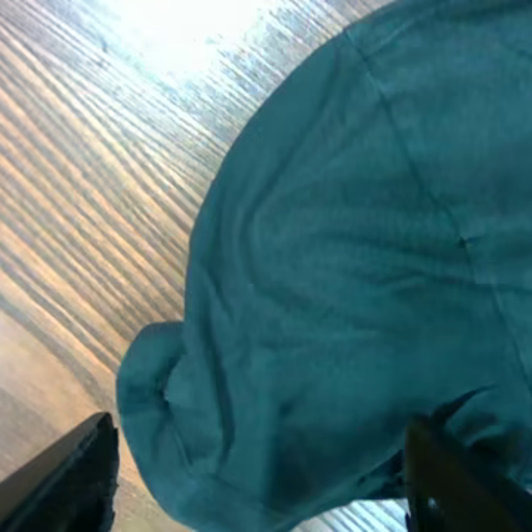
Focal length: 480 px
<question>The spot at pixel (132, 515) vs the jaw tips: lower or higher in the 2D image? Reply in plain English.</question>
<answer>The spot at pixel (132, 515) is lower in the 2D image.</answer>
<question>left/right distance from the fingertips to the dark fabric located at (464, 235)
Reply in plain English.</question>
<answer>8.7 cm right.</answer>
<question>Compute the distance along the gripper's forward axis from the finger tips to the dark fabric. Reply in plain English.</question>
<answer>12.0 cm from the fingertips.</answer>
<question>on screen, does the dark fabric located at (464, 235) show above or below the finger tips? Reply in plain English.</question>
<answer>The dark fabric located at (464, 235) appears above the finger tips in the shot.</answer>
